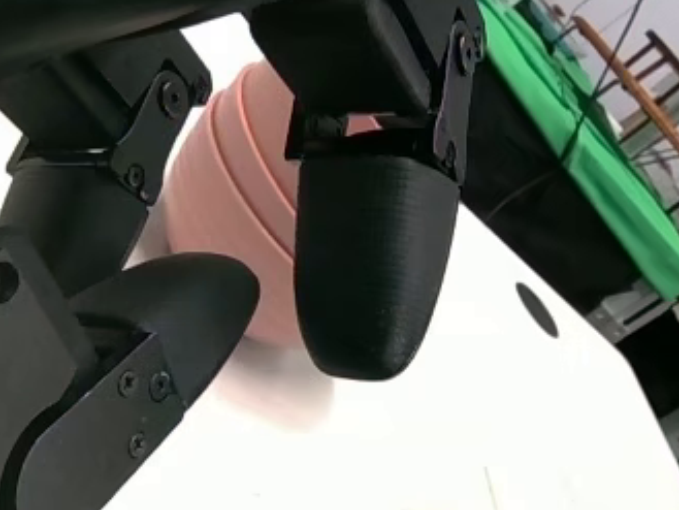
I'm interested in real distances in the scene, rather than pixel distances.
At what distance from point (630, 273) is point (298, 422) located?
3.037 feet

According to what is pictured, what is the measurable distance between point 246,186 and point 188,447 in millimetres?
94

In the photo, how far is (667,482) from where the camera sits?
721 millimetres

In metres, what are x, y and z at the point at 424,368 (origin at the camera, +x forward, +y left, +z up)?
(0.468, -0.048, -0.063)

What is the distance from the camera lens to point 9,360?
89 mm

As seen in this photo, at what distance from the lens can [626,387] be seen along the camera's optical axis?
813 millimetres

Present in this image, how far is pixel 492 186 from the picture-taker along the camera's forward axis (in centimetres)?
110.2

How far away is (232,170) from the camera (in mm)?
310

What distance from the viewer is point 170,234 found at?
1.119 feet

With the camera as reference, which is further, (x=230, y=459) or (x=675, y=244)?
(x=675, y=244)

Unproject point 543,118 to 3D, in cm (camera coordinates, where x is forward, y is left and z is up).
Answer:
(105.3, -26.8, 17.9)

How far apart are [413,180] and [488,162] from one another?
3.188ft

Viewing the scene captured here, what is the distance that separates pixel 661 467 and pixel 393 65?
69.9 centimetres

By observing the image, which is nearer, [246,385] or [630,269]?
[246,385]

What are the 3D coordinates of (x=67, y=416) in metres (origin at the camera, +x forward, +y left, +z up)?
(0.096, 0.031, -0.018)

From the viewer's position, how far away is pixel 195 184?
0.324 metres

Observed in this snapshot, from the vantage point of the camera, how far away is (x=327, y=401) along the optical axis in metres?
0.368

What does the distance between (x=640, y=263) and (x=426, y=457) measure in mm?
831

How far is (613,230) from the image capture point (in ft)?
3.672

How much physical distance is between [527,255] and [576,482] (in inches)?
24.94
